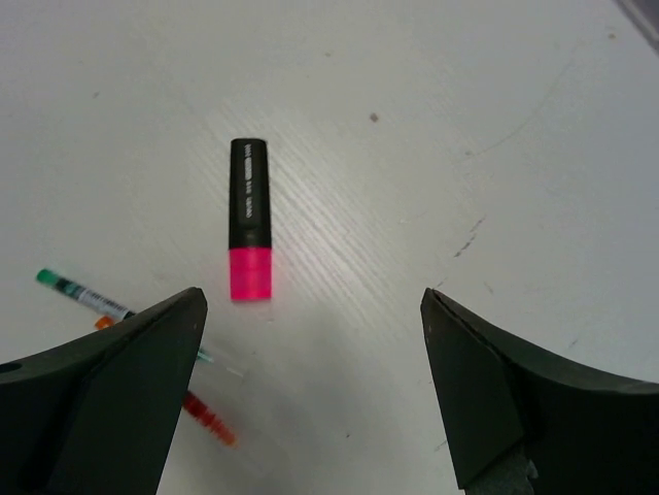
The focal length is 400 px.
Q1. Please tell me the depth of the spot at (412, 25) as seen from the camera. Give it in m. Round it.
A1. The depth is 0.29m.

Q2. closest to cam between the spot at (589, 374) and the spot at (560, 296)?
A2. The spot at (589, 374) is the nearer one.

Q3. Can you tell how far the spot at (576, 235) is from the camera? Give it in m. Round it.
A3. Maybe 0.29m.

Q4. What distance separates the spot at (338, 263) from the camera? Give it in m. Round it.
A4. The depth is 0.27m.

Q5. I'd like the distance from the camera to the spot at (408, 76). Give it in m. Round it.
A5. I'd say 0.29m.

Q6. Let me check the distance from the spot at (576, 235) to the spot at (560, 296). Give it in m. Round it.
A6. Around 0.05m.

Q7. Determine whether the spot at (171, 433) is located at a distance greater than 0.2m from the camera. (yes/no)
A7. No

